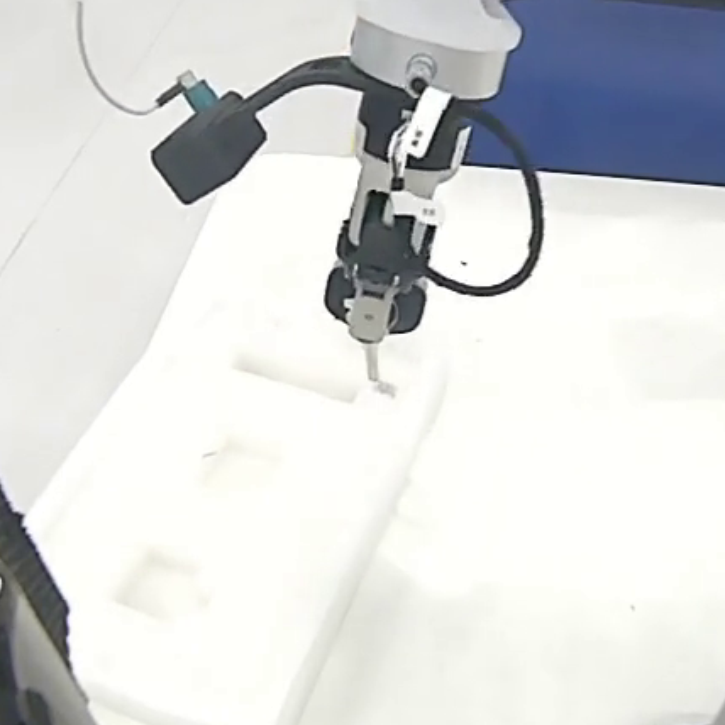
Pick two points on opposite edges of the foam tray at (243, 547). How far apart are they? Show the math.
Real span ≈ 20.8 cm
Edges: (121, 386), (393, 512)
Span in pixels = √((393 − 121)² + (512 − 386)²) = 300 px
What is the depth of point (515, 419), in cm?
59.2
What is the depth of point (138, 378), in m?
0.568
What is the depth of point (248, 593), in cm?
46.2
